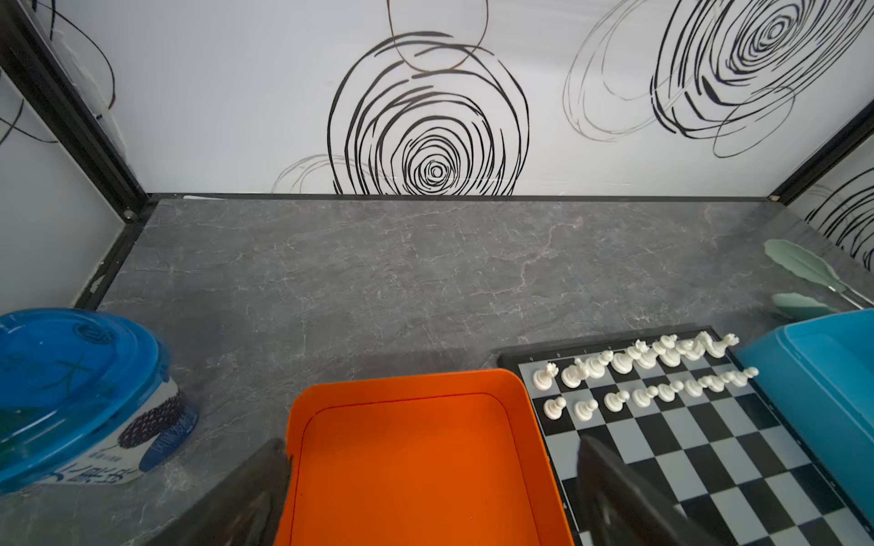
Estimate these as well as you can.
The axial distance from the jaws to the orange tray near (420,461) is 4 inches.
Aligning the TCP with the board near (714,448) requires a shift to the right.
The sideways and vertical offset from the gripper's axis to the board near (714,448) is 10 inches right and 7 inches down.
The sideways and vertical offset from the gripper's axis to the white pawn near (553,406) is 4 inches right and 5 inches down.
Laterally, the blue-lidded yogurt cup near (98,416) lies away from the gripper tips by 7 inches left.
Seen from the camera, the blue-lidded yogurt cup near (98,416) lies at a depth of 6 inches.
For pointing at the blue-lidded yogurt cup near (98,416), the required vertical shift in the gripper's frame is down.
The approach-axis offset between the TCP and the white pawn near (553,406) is 5 inches.
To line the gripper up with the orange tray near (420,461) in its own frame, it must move 6 inches down.
